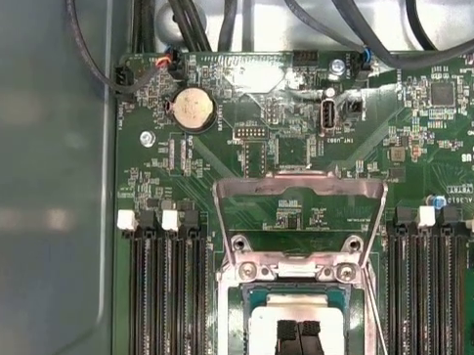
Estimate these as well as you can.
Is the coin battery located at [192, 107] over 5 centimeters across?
no
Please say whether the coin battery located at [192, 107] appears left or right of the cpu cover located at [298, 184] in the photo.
left
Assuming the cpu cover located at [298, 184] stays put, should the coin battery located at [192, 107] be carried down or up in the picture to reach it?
down
